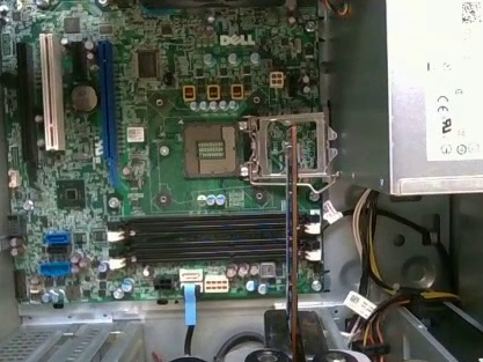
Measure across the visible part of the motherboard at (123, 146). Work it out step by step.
True size ≈ 24.4 cm
Opposite edges: (8, 147), (326, 145)
Apparent size = √((326 - 8)² + (147 - 145)²) = 318 px
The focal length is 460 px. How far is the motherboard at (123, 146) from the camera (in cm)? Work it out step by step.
Depth = focal length × true size / apparent size = 460 × 24.4 / 318 = 35.3 cm
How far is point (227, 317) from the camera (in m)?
0.38
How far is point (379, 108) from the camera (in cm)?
23.1
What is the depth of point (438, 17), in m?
0.21
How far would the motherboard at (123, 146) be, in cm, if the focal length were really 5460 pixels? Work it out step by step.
Depth = focal length × true size / apparent size = 5460 × 24.4 / 318 = 418.9 cm
